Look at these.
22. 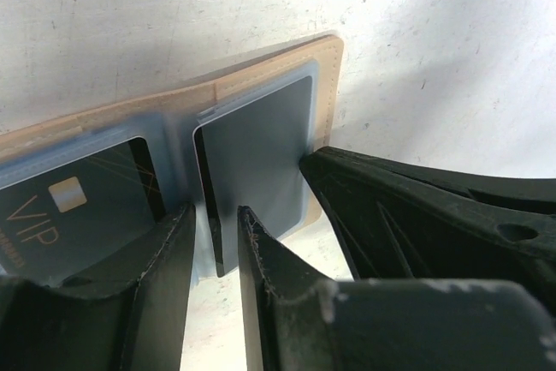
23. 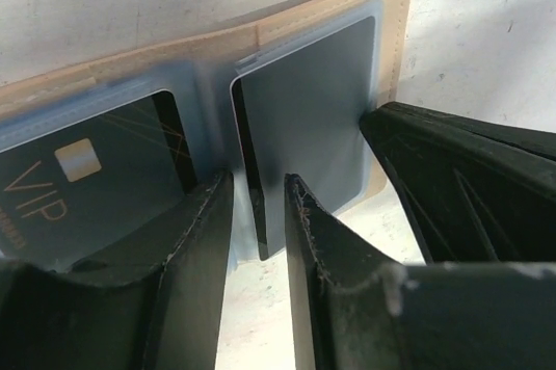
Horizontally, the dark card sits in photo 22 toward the left.
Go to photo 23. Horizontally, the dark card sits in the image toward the left.
